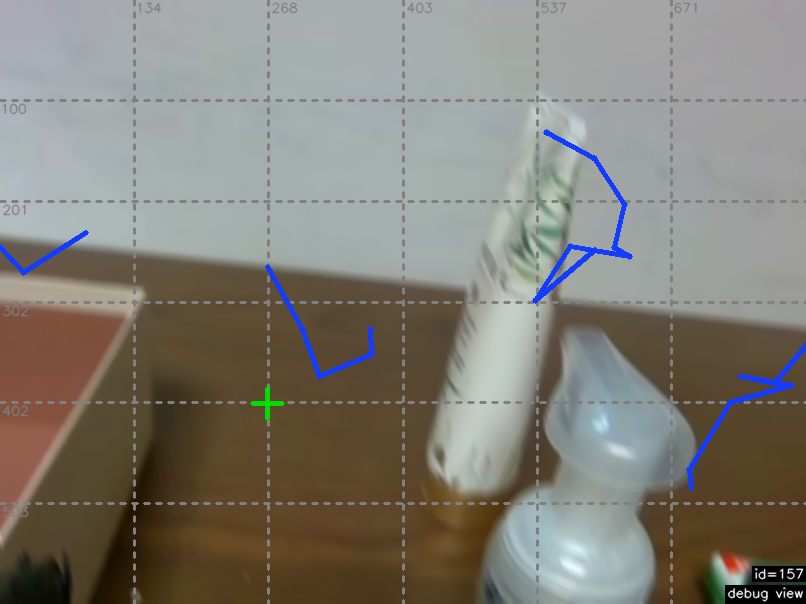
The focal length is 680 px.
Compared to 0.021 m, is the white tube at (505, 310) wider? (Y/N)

Y

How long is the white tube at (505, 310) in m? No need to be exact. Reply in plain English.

0.21 m.

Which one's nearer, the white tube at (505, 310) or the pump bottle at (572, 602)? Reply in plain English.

I'd say the pump bottle.

